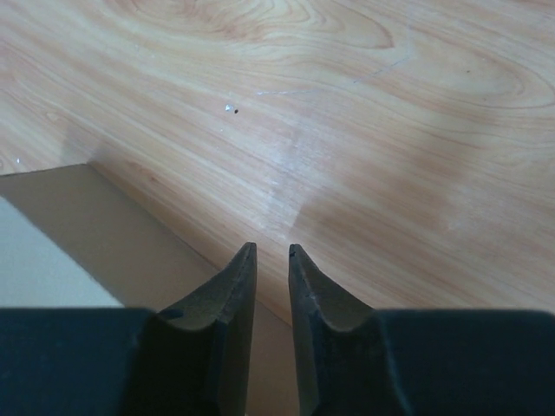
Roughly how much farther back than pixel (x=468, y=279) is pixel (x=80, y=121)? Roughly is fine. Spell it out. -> seven centimetres
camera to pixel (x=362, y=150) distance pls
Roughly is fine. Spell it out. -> fifteen centimetres
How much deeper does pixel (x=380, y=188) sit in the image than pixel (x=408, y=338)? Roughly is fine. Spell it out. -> twelve centimetres
